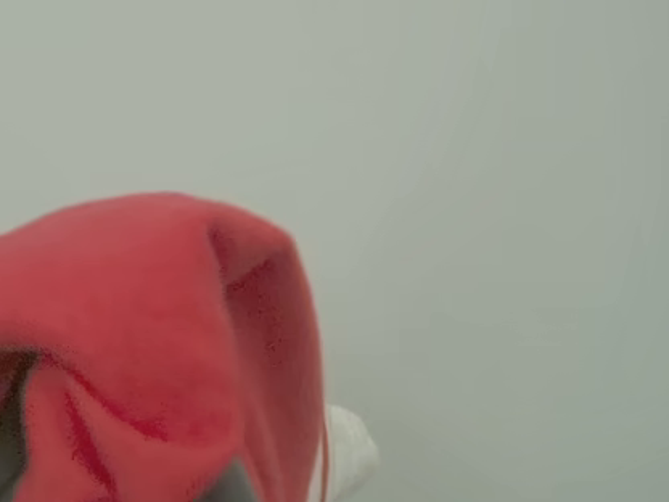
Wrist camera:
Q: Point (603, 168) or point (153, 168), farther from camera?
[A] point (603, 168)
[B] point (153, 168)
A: A
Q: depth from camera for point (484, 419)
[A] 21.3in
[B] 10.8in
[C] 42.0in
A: A
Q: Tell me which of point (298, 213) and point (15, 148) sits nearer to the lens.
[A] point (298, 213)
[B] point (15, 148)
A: B
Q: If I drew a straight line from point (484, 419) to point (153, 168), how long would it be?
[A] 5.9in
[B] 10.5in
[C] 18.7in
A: B
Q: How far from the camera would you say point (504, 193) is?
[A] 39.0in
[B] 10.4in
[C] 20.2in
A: C
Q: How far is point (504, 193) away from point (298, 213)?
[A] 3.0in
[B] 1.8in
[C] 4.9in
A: C
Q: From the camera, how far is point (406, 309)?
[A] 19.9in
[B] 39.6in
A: A
